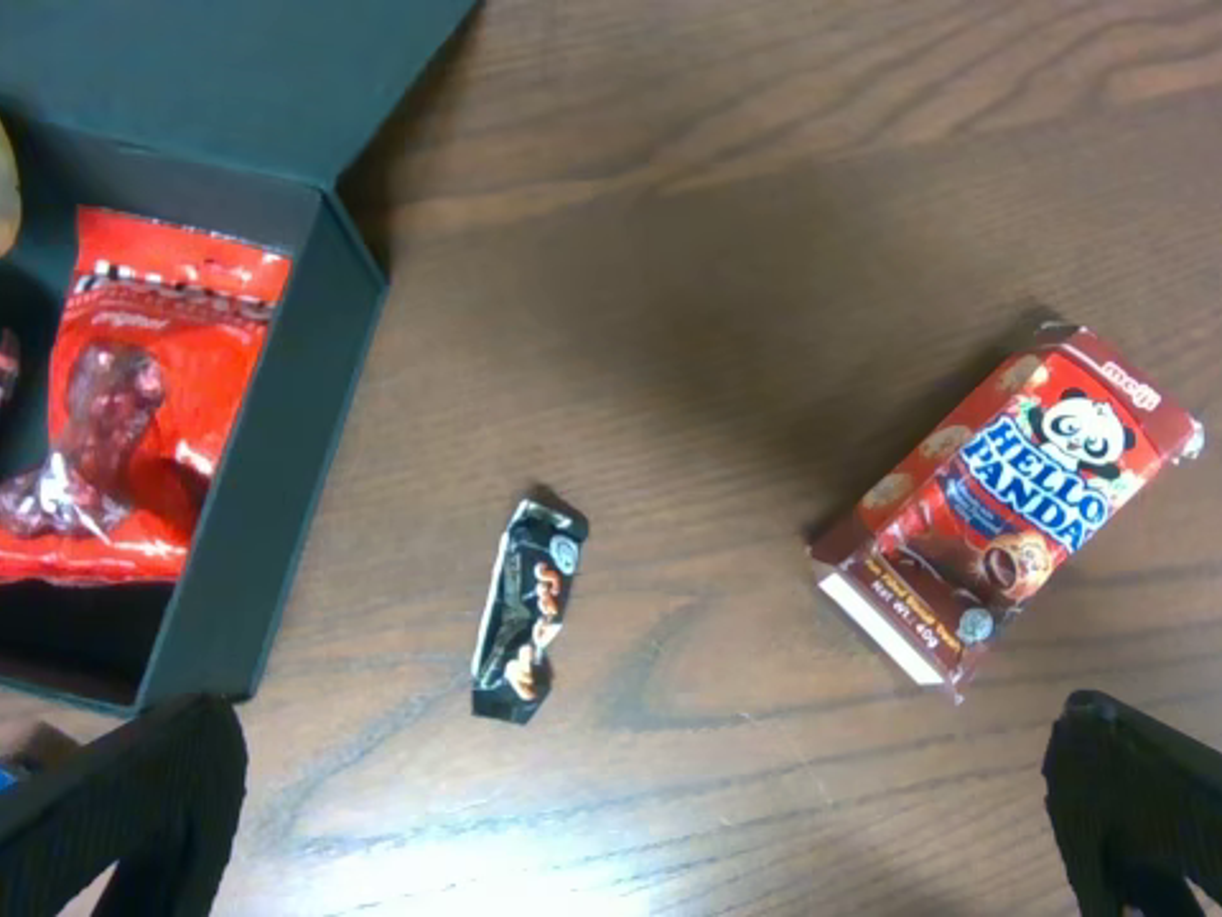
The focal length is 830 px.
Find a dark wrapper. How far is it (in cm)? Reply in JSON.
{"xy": [538, 556], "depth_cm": 31.6}
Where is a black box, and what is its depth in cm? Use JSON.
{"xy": [194, 110], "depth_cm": 29.0}
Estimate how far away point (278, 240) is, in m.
0.32
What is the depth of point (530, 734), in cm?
32.1
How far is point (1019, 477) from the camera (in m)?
0.31
